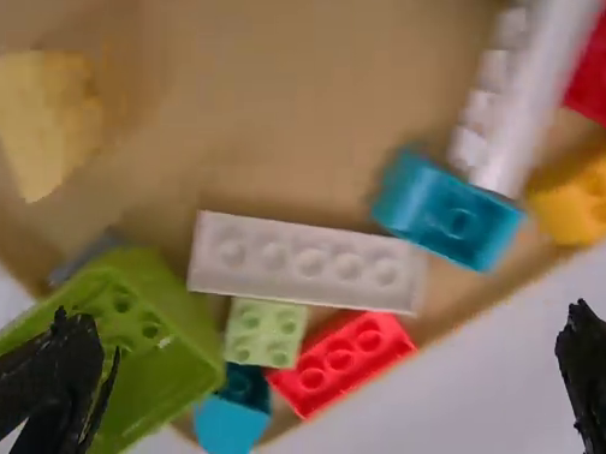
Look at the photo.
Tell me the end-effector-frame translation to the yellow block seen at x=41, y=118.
Left: 9.1 cm; up: 2.2 cm; forward: 7.1 cm.
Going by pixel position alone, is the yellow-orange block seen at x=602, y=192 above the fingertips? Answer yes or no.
Yes.
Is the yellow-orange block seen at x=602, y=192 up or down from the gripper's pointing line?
Down.
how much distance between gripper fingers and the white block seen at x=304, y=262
10.2 cm.
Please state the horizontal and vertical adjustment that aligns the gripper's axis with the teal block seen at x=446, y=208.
Right: 5.0 cm; down: 2.6 cm.
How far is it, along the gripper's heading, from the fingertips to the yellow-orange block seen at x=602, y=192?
10.3 cm.
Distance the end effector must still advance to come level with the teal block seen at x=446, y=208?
9.6 cm.
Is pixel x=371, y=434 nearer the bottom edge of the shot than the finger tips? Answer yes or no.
Yes.
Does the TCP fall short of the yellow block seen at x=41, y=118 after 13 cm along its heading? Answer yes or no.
No.
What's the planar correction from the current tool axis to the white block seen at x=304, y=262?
Left: 0.9 cm; down: 4.8 cm.
